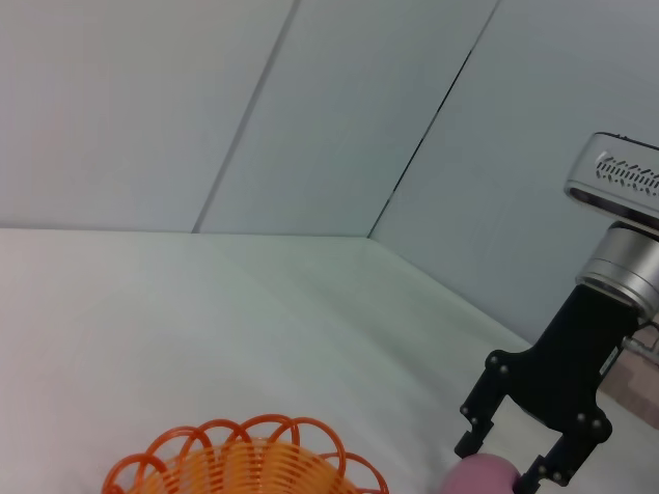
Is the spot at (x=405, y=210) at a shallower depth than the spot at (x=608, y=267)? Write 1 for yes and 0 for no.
0

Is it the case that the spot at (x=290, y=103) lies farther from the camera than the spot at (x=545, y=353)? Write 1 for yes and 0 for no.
1

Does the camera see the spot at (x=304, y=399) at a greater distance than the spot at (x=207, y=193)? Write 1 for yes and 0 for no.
0

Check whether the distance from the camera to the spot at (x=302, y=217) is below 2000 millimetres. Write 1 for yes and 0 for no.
1

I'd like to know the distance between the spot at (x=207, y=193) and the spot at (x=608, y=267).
around 385 millimetres

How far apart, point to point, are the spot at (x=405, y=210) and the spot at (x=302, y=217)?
around 227 millimetres

